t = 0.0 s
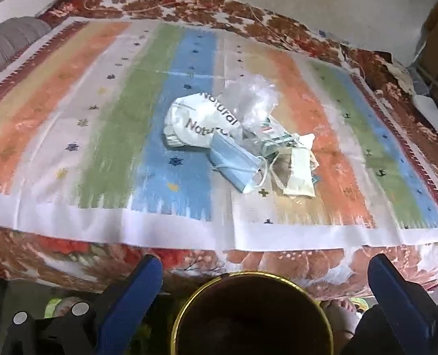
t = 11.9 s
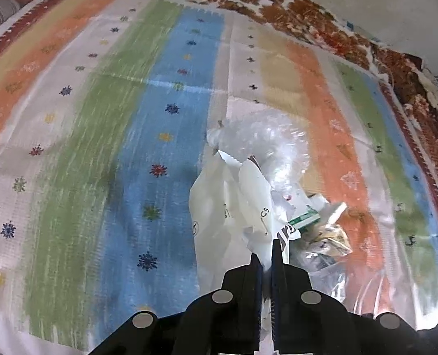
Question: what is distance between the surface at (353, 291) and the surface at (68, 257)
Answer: Looks like 37.1 centimetres.

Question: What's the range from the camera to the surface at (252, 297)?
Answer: I'd estimate 8.1 centimetres.

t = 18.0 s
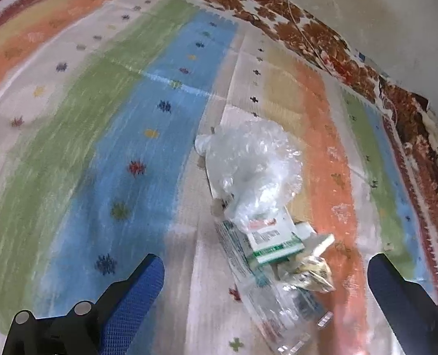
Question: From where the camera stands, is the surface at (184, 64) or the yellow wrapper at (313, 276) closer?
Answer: It's the yellow wrapper at (313, 276).

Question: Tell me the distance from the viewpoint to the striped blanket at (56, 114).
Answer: The striped blanket at (56, 114) sits about 27.8 centimetres away.

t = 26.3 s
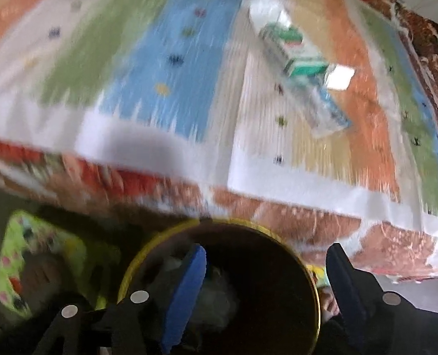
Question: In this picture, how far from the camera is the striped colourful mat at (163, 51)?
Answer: The camera is 28.6 centimetres from the striped colourful mat at (163, 51).

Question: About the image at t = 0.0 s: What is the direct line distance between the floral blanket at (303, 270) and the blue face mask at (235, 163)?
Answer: Best guess: 20.1 centimetres.

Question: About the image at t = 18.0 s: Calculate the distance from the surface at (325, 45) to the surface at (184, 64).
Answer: It's about 68.2 centimetres.

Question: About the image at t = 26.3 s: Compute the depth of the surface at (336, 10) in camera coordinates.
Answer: The camera is 51.8 centimetres from the surface at (336, 10).

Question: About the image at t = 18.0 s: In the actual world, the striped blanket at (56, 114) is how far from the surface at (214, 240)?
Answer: My estimate is 26.5 centimetres.

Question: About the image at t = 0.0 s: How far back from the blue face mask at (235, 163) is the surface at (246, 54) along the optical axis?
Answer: By about 40.9 centimetres.

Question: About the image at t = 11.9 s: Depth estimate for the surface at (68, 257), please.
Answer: Looks like 23.4 centimetres.

